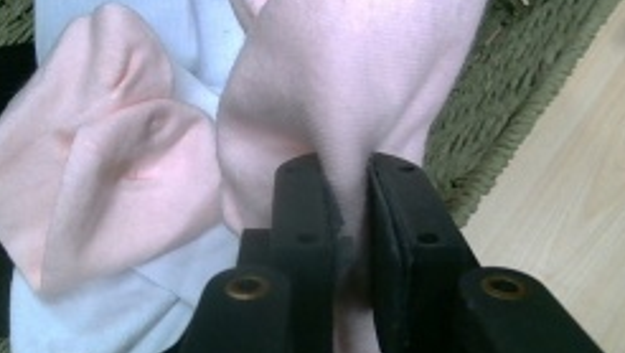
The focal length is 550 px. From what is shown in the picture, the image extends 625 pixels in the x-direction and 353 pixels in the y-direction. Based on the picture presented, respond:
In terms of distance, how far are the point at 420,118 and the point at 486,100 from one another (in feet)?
0.388

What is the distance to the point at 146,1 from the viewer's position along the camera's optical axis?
244 millimetres

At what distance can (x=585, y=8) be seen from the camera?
0.200 meters

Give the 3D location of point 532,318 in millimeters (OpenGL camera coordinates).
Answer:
(26, -17, -66)

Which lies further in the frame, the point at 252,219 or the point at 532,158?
the point at 532,158

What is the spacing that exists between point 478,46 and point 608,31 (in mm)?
91

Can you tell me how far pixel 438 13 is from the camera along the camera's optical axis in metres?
0.106

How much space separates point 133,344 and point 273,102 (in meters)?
0.146

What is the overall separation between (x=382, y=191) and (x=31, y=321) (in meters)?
0.169

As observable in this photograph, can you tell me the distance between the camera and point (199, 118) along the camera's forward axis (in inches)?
8.67

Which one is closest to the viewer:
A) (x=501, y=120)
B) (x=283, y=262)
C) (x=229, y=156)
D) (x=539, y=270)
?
(x=283, y=262)

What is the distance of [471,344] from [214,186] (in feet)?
0.565

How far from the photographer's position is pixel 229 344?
6.1 cm

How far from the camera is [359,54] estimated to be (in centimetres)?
10.0

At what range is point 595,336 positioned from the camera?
1.012ft

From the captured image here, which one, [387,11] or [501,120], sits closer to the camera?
[387,11]

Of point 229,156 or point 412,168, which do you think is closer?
point 412,168

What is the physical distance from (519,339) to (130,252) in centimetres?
17.9

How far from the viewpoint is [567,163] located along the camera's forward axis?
31.7cm

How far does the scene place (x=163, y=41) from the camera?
0.800 feet

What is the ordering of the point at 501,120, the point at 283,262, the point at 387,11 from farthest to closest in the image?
the point at 501,120, the point at 387,11, the point at 283,262

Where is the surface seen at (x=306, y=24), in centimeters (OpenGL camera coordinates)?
(-0.1, 2.8, -9.9)

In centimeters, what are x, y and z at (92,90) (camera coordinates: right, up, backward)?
(-8.0, 3.1, -19.7)
